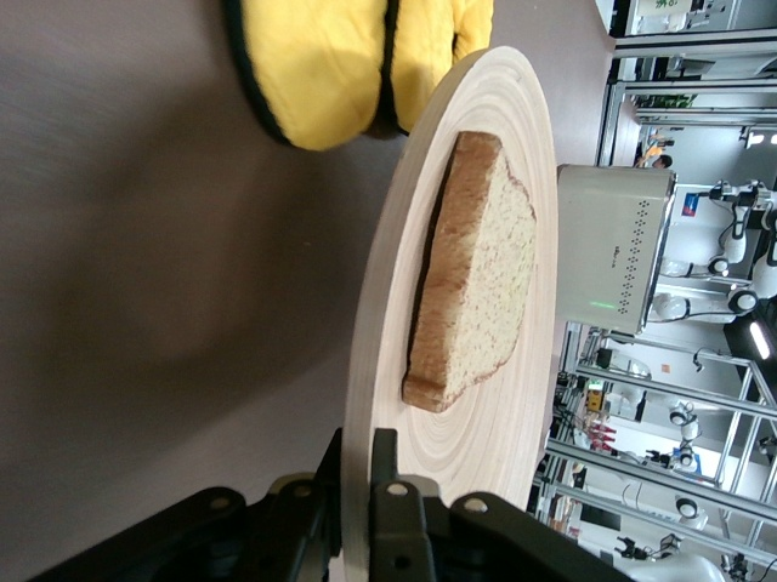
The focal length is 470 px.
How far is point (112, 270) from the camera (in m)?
0.145
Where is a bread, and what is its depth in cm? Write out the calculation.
Pixel: (481, 255)
Edge pixels: (454, 401), (500, 144)
Size in pixels = sqrt((500 - 454)^2 + (401 - 144)^2) = 261 px
Actual size: about 9.6 cm
Distance = focal length * actual size / size in pixels = 470 * 9.6 / 261 = 17.3 cm
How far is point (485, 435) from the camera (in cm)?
28.7
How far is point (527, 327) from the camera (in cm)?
31.7
